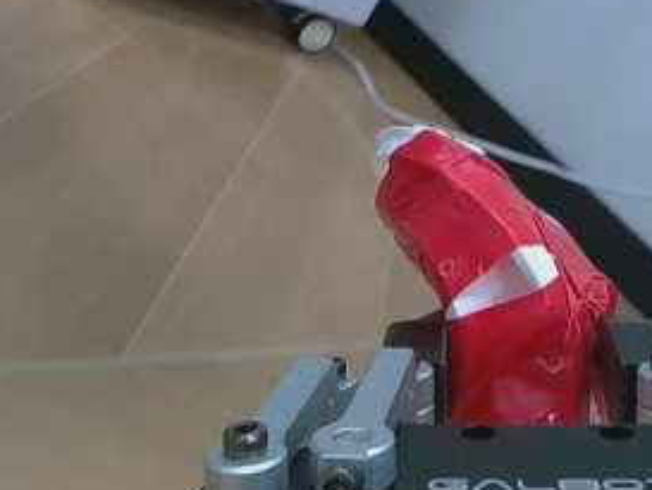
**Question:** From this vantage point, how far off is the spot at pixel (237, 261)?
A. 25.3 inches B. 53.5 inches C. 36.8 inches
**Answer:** A. 25.3 inches

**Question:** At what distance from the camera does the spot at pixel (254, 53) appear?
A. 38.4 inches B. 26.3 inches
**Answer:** A. 38.4 inches

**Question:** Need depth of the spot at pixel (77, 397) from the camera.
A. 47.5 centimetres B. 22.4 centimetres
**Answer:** A. 47.5 centimetres

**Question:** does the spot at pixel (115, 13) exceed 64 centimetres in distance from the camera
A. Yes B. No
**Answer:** A. Yes

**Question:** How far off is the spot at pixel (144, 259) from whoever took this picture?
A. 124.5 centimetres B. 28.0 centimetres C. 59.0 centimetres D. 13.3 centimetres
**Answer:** C. 59.0 centimetres

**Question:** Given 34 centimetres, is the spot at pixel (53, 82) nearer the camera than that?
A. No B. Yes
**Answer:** A. No

